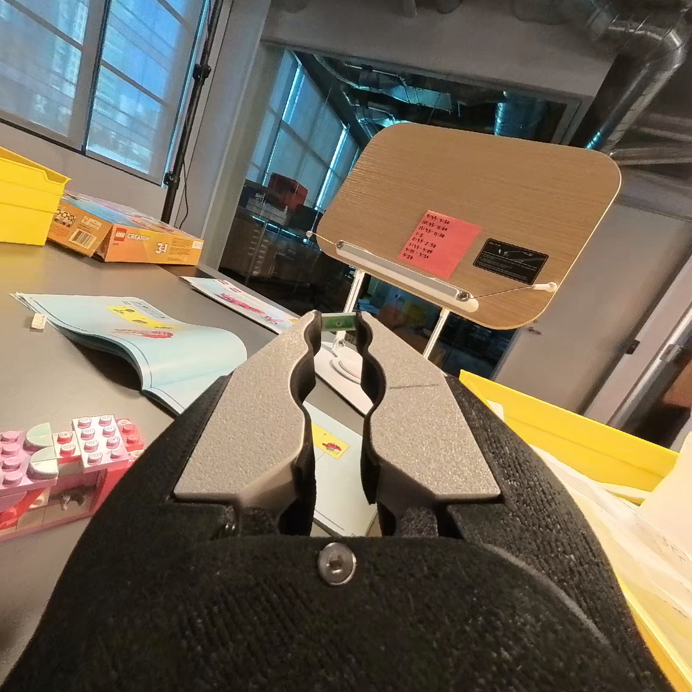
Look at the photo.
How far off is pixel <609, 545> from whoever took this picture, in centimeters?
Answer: 14.4 cm
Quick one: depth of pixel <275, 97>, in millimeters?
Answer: 3865 mm
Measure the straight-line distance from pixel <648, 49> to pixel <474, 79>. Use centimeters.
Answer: 100.7 cm
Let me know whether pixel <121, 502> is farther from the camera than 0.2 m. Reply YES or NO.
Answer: NO
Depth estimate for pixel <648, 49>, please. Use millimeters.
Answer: 1936 mm
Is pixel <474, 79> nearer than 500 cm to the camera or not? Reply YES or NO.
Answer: YES
